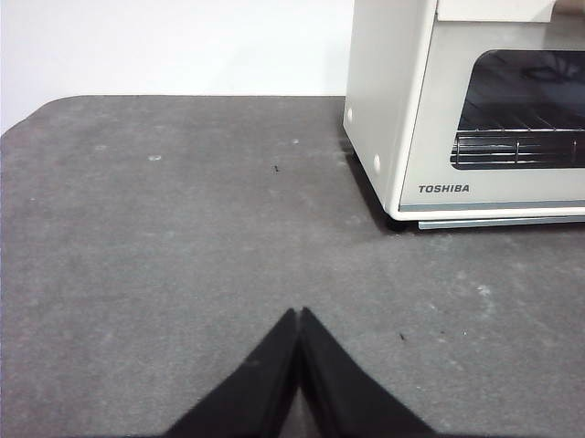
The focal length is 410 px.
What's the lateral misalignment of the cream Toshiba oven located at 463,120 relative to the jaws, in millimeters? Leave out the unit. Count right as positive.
116
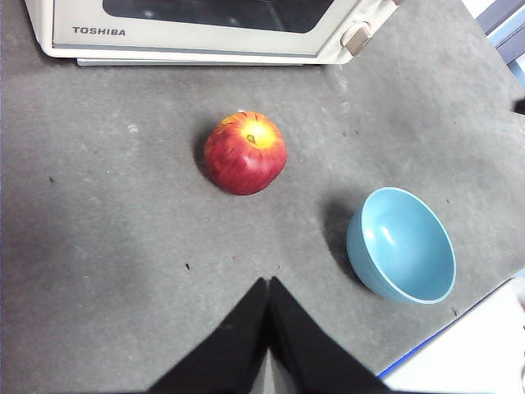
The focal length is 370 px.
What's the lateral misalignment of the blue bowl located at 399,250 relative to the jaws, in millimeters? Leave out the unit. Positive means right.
149
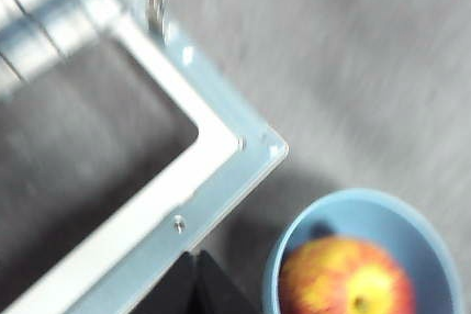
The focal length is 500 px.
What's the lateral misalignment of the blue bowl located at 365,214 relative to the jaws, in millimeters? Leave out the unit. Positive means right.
106
